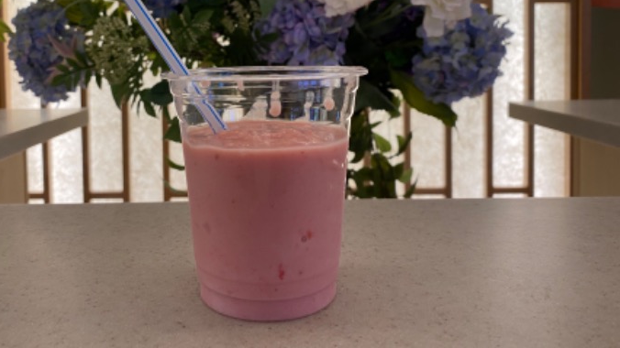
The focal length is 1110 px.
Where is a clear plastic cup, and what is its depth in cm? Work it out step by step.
Location: (267, 185)
Endpoints: (265, 319), (269, 68)
Size in pixels = √((269 - 265)² + (319 - 68)²) = 251 px
Physical size ≈ 11.7 cm
Distance from the camera = focal length · physical size / size in pixels = 1110 · 11.7 / 251 = 51.7 cm
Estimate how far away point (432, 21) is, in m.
0.72
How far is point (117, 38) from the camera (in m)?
0.75
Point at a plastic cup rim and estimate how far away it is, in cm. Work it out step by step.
Location: (266, 73)
Endpoints: (161, 75), (367, 70)
Size in pixels = √((367 - 161)² + (75 - 70)²) = 206 px
Physical size ≈ 9.7 cm
Distance from the camera = focal length · physical size / size in pixels = 1110 · 9.7 / 206 = 52.3 cm
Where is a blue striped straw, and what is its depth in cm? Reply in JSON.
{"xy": [138, 8], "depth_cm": 52.9}
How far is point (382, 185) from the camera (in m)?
0.81
